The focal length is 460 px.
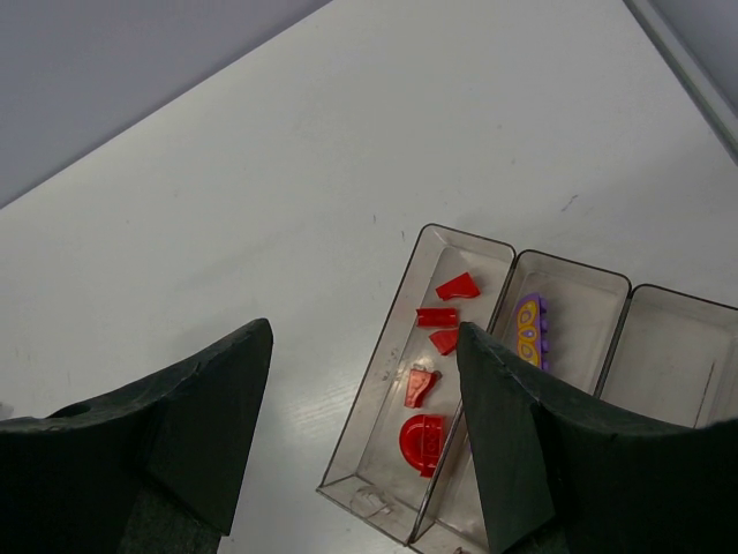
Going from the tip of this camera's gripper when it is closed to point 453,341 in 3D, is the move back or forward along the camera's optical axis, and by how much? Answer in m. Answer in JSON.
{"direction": "forward", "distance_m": 0.244}

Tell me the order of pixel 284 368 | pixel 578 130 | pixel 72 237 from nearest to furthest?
pixel 578 130 → pixel 284 368 → pixel 72 237

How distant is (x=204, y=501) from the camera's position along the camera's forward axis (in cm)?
9.5

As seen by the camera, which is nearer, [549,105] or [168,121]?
[549,105]

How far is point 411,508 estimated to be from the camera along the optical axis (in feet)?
1.228

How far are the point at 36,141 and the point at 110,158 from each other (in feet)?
0.311

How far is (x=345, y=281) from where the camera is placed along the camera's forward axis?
0.452 metres

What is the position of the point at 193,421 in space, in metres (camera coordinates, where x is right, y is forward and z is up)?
(-0.037, 0.089, -0.029)

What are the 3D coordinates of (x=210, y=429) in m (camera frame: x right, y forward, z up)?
(-0.037, 0.098, -0.034)

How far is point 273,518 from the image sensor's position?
419 millimetres

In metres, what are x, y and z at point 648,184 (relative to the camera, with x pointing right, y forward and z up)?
(0.224, 0.371, 0.075)

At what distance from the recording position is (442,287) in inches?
15.59

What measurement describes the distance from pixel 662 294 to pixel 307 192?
0.348 metres

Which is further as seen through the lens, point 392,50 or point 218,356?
point 392,50

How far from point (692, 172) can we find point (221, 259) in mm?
462

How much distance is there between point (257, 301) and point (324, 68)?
0.919ft

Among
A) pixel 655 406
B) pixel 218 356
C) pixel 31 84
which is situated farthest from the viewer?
pixel 31 84

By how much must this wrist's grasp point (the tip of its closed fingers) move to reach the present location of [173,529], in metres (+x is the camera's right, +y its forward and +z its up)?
(-0.032, -0.067, -0.028)

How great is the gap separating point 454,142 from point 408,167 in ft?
0.168

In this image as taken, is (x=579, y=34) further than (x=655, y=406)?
Yes

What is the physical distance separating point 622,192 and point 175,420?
15.47 inches

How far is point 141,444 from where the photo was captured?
0.232 feet

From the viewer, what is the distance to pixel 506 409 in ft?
0.295

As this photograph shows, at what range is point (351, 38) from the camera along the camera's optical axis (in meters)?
0.523

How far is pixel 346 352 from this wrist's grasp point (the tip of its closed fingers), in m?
0.290

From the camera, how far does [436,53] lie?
47.6cm

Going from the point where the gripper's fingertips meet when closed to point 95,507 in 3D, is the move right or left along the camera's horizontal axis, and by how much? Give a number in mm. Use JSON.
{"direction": "left", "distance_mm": 34}
